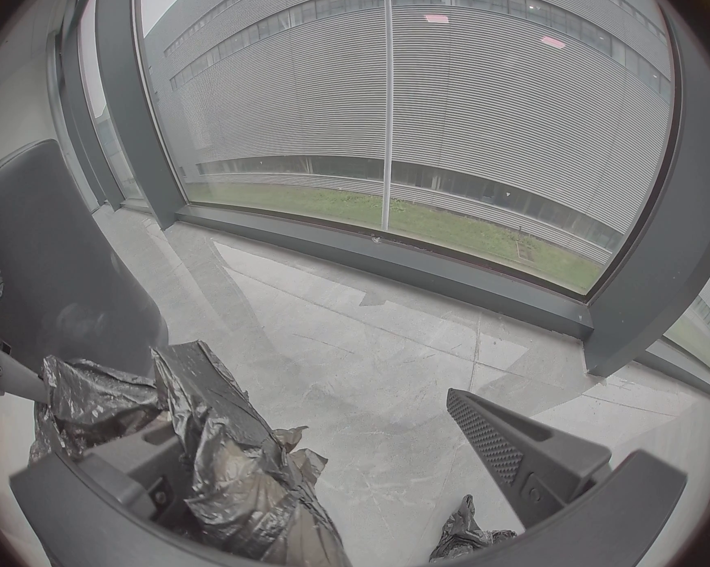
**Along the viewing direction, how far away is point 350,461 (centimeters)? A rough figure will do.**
23 cm

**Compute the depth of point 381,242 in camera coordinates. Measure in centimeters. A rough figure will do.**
47 cm

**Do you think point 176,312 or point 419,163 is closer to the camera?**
point 419,163

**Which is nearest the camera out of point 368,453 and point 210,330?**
point 368,453

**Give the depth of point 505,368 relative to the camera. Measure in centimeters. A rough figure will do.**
32 cm

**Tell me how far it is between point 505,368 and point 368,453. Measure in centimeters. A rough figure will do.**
27 cm

